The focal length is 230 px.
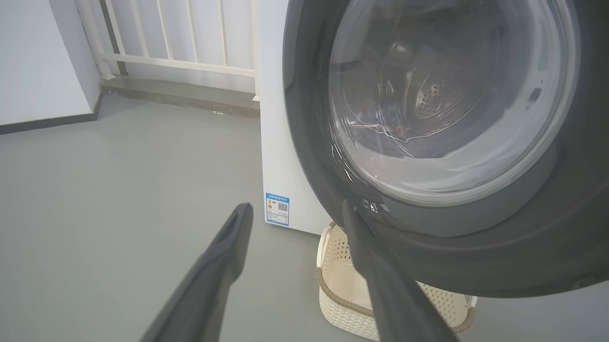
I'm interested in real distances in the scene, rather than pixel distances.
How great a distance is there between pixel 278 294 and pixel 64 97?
1538 millimetres

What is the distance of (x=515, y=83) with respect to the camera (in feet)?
1.258

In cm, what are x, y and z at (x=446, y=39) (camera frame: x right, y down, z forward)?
(23.3, -23.8, 37.4)

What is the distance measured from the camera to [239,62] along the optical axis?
127.5 cm

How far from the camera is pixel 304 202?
62.5 cm

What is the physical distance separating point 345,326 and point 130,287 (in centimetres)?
50.1

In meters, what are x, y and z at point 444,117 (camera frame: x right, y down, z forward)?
(0.262, -0.123, 0.434)

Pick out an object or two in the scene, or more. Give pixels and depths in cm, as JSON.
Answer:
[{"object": "blue label sticker", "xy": [277, 209], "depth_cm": 66.8}]

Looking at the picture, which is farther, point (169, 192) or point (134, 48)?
point (134, 48)

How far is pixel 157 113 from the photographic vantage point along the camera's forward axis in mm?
1416

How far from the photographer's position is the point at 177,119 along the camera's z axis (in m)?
1.309

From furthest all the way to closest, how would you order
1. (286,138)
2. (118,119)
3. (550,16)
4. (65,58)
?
(118,119) > (65,58) > (286,138) > (550,16)

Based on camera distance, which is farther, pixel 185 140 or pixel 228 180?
pixel 185 140

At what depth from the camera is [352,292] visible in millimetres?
578

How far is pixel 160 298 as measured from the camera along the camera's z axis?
1.699 feet

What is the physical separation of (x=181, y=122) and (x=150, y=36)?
22.09 inches

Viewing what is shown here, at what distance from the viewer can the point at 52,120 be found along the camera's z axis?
1.174 m

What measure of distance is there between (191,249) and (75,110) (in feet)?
4.100
